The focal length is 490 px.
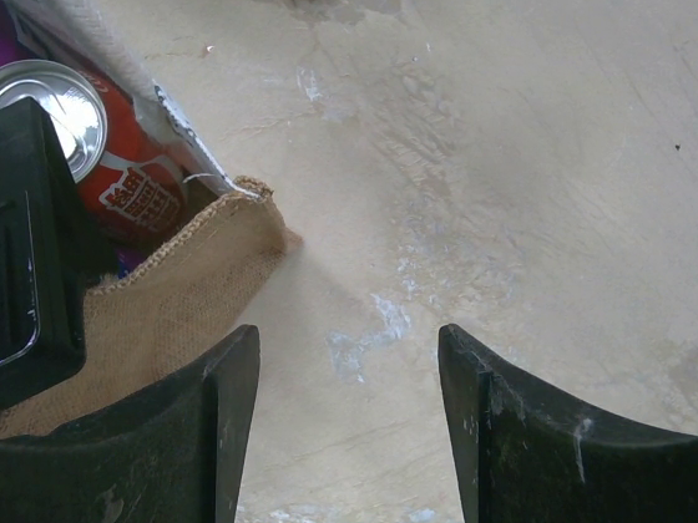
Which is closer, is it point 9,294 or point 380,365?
point 9,294

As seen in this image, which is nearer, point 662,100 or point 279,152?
point 279,152

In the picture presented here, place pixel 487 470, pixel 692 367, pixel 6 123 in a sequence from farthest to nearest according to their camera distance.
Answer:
pixel 692 367 → pixel 6 123 → pixel 487 470

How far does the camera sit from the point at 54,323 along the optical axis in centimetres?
11.1

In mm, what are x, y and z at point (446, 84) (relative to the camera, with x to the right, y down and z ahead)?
(65, -118, 329)

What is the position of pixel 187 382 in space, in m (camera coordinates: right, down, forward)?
(-0.032, 0.024, 0.097)

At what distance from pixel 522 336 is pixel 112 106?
26.4 cm

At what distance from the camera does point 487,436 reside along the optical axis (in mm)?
94

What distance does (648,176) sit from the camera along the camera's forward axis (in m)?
0.335

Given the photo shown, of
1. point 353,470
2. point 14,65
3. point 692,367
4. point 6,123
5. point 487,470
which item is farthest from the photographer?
point 692,367

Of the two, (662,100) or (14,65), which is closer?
(14,65)

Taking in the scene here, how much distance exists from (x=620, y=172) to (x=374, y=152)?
17.0cm

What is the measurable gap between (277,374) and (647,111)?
30.9 centimetres

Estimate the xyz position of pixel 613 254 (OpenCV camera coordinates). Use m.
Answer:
(0.179, -0.005, 0.327)

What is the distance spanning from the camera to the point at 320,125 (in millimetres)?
319

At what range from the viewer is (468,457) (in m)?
0.111

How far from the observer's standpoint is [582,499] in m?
0.056

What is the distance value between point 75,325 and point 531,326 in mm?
274

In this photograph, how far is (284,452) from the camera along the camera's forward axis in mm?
296

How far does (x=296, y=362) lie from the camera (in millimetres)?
302

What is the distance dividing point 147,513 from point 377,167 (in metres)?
0.274

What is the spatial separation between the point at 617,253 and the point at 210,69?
0.968 feet

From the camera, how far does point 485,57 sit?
0.334 metres
